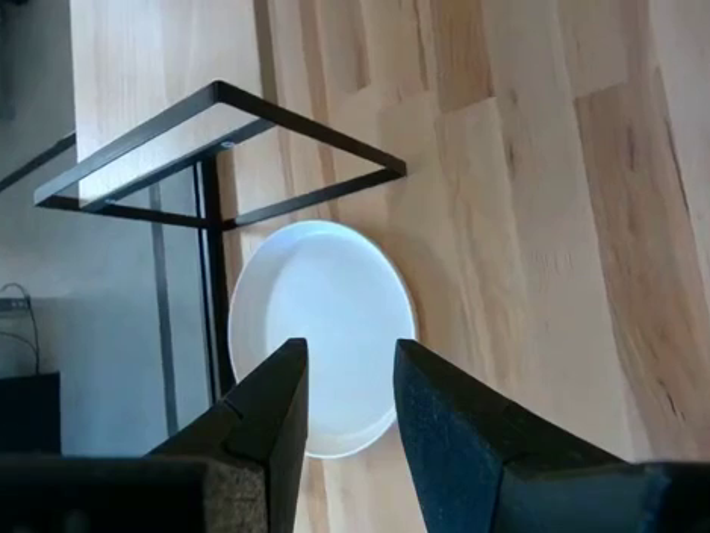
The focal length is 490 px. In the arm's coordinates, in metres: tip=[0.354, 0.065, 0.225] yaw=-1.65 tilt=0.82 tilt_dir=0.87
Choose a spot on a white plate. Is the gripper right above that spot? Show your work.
White plate: at (320, 289)
Where the gripper would land: (591, 336)
Error right in the image ≈ -0.199 m
Error up in the image ≈ 0.035 m
Image right, in the arm's axes = (cos(yaw), sin(yaw)) = (cos(-1.65), sin(-1.65)) = (-0.079, -0.997)
Image up, in the arm's axes = (-sin(yaw), cos(yaw)) = (0.997, -0.079)
Move = error right × image right + error up × image up = -0.199 × (-0.079, -0.997) + 0.035 × (0.997, -0.079) = (0.051, 0.196) m
New position = tip + move = (0.354, 0.065) + (0.051, 0.196) = (0.405, 0.261) m
Distance to move = √(0.051² + 0.196²) = 0.203 m
Lined up (within 0.02 m)? 0.203 ≥ 0.02, so no
